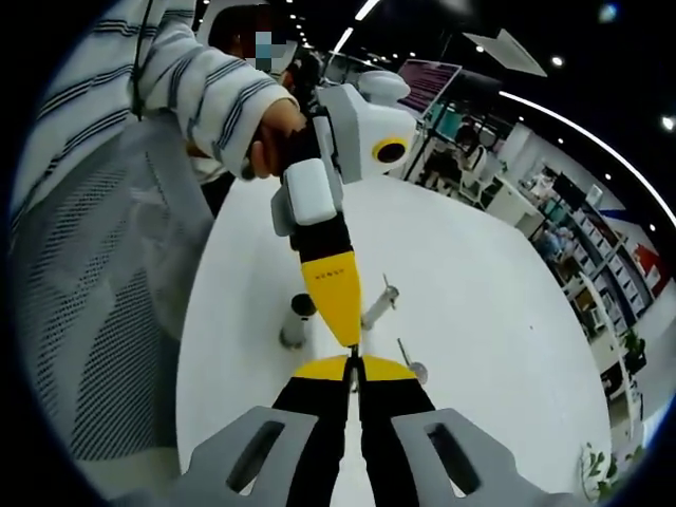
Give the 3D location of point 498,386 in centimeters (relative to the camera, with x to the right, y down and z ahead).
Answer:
(21.0, 18.0, 22.6)

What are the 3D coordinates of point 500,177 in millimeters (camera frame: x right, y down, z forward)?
(2415, -1285, 2828)

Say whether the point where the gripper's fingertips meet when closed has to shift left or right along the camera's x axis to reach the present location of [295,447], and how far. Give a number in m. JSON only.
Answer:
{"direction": "left", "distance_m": 0.018}

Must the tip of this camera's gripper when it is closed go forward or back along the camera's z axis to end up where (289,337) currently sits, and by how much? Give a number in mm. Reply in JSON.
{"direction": "forward", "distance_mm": 54}

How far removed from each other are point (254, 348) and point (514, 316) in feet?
1.507

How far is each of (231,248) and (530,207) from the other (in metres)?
3.826

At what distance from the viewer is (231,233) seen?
10.11 inches

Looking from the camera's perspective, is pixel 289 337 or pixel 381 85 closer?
pixel 381 85

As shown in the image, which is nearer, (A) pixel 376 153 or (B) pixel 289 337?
(A) pixel 376 153

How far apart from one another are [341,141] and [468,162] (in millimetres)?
2378

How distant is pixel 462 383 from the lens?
21.7 cm

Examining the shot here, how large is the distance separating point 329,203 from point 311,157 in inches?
1.27

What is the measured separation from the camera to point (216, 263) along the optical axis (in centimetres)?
21.9

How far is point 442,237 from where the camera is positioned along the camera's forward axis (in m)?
0.447

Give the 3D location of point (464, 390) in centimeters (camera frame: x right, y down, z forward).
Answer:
(13.9, 16.0, 21.1)

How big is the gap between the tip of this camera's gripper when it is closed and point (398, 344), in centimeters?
12.2

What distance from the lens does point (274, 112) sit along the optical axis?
0.136 meters

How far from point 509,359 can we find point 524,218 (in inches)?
144.79

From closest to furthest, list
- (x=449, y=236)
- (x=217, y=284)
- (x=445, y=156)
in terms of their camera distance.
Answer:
1. (x=217, y=284)
2. (x=449, y=236)
3. (x=445, y=156)

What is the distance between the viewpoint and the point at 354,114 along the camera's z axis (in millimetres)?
118

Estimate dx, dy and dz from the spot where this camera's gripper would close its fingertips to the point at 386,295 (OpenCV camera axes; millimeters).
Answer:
(29, -29, 72)

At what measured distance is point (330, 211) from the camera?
103 millimetres

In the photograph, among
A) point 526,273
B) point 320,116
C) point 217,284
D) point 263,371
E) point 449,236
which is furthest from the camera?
point 526,273

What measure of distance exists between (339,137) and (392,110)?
0.042 m

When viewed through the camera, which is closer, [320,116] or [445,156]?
[320,116]

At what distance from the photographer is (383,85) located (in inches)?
4.86

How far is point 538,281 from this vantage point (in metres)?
0.541
